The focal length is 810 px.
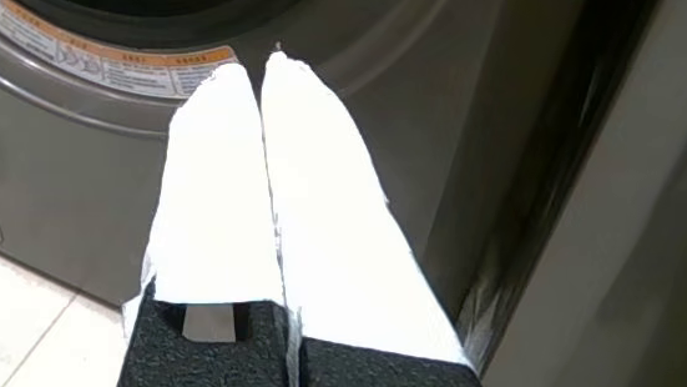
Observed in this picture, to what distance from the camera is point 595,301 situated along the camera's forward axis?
1.876 feet

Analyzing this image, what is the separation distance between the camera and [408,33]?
1.599ft

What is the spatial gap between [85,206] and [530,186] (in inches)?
15.10

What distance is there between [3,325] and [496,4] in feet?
2.009

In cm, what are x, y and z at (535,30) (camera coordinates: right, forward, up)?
(10.4, 47.1, 9.2)

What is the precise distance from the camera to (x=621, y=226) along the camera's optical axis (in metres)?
0.522

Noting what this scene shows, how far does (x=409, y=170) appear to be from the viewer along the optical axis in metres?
0.563

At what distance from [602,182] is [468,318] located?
203 millimetres

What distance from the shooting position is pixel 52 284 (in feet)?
2.796

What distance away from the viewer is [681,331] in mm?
549

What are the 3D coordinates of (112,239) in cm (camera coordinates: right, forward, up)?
(-21.6, 73.9, -4.3)

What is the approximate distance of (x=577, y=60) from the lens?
0.495 metres

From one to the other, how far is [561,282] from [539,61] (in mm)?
166

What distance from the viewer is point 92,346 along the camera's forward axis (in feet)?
2.662

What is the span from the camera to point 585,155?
1.684ft

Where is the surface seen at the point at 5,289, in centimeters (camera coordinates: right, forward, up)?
(-36.5, 83.9, -10.5)
